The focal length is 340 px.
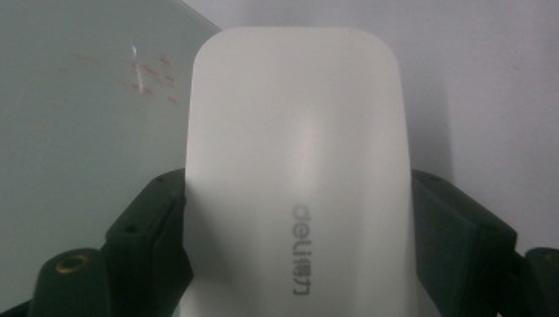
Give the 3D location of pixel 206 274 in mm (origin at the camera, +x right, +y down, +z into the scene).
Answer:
(-17, 27, 77)

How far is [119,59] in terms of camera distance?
0.338 feet

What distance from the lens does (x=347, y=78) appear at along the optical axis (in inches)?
3.56

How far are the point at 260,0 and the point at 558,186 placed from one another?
19.0 centimetres

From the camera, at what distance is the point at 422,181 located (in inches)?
3.37

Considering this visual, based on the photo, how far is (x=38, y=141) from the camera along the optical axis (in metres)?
0.085

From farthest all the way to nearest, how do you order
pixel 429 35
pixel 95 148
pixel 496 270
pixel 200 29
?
pixel 429 35, pixel 200 29, pixel 95 148, pixel 496 270

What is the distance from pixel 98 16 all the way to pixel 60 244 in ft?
0.218

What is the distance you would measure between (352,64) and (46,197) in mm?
87

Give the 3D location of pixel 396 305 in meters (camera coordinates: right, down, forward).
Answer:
(0.026, 0.033, 0.077)

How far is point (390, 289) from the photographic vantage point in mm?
77

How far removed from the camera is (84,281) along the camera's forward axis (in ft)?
0.189

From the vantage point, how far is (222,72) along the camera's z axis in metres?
0.090

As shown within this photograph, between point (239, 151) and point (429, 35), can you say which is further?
point (429, 35)

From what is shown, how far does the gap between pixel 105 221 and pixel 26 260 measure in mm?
20

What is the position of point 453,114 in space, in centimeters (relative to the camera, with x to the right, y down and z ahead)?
(7.0, -1.7, 14.2)

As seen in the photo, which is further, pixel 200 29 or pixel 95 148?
pixel 200 29

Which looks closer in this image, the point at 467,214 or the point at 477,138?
the point at 467,214

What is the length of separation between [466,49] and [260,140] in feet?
0.381

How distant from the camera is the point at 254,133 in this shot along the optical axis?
0.277 ft

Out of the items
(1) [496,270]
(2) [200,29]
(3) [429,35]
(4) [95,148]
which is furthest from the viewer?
(3) [429,35]

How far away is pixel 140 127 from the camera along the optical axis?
4.12 inches

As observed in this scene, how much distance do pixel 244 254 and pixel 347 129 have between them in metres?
0.039
